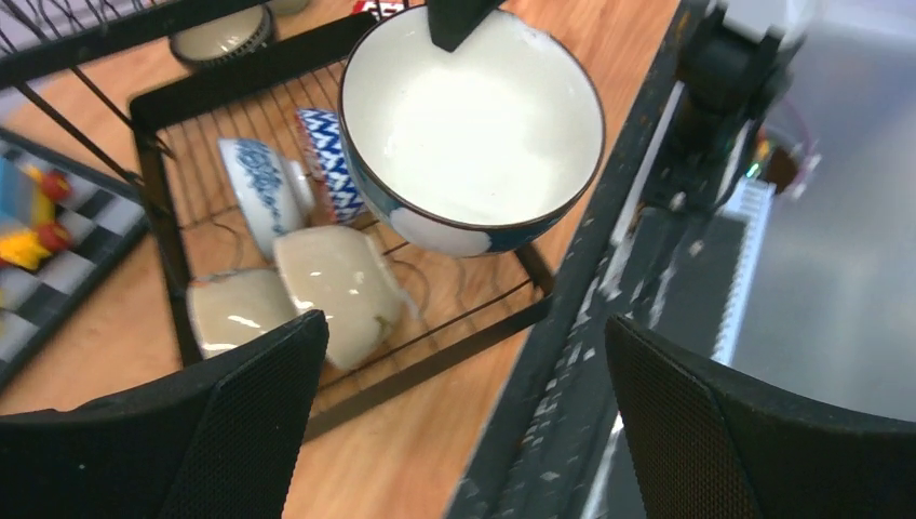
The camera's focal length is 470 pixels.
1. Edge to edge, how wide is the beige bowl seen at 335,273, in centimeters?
7.2 cm.
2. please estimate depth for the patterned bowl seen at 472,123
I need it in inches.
9.4 in.
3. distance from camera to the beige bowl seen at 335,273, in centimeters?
32.2 cm.
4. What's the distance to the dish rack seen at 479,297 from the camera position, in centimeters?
41.3 cm.
